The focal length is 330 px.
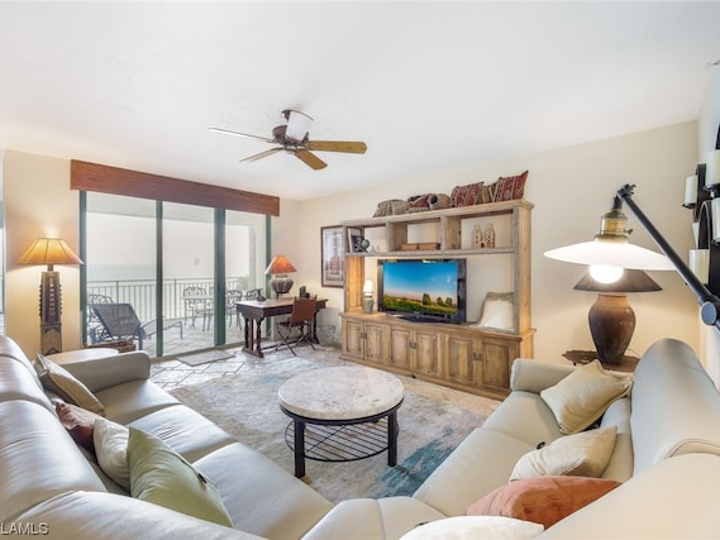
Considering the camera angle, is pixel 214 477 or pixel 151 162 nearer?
pixel 214 477

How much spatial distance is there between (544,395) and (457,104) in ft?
6.80

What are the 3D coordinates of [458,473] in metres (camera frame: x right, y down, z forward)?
(0.44, 0.90, 1.43)

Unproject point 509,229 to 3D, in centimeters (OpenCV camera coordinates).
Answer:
(163, -44, 353)

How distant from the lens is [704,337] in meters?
2.41

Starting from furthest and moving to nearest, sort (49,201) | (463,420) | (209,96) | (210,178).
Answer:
(210,178)
(49,201)
(463,420)
(209,96)

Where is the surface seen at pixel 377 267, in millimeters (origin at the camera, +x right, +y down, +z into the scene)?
(248, -33, 4467)

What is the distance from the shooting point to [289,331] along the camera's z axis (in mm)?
5349

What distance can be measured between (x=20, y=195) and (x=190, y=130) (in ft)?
7.43

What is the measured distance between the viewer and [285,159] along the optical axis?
3695mm

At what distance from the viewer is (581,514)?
63 centimetres

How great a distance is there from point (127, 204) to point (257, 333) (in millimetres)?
2395

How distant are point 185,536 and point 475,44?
7.37 feet

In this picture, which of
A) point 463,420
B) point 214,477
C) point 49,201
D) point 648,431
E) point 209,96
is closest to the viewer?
point 648,431

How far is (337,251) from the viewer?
18.0ft

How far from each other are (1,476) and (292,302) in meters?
4.18

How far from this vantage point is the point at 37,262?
3.40m

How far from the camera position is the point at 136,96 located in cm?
234

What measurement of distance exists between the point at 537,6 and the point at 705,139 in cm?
176

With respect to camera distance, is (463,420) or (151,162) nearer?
(463,420)

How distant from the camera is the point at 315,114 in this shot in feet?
8.43

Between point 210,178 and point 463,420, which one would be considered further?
point 210,178

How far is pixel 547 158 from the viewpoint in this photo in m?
3.33
